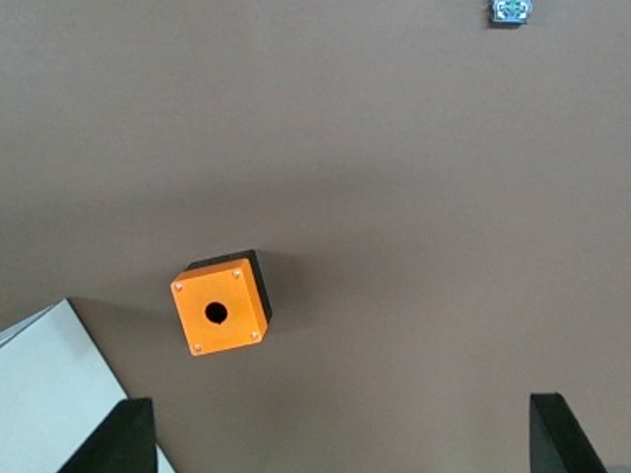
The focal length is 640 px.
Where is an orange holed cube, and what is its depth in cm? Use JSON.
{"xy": [221, 295], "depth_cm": 61.1}
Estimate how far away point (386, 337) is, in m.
0.683
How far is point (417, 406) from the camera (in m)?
0.697
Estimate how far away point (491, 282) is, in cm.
67.0
